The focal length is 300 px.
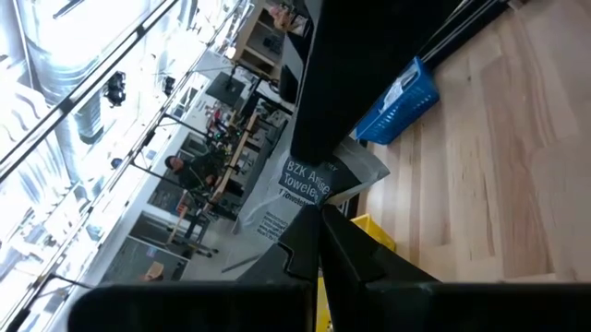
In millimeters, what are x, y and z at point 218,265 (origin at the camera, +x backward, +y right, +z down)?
(-4167, -1103, 1348)

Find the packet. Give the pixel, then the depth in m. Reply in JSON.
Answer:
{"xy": [319, 180], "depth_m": 0.108}

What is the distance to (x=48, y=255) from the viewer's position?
10.829 ft

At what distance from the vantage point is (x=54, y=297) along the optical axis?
10.585 ft

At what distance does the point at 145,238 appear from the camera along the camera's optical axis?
378.7cm

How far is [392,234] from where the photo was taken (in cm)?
41.1

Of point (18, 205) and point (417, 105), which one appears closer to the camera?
point (417, 105)

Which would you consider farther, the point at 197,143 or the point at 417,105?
the point at 197,143

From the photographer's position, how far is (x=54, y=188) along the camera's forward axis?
3.241 meters

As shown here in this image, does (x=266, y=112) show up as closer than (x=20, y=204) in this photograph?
No

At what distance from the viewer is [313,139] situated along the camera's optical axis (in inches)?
4.07

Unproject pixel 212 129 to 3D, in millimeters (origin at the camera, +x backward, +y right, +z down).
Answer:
(-3844, -1086, -505)

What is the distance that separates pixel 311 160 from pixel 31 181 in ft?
12.919

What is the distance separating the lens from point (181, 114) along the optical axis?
13.366ft

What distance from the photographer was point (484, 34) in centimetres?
43.1

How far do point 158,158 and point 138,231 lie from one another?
0.958m

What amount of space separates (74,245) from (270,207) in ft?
14.200

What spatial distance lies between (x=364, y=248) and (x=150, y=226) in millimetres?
4284
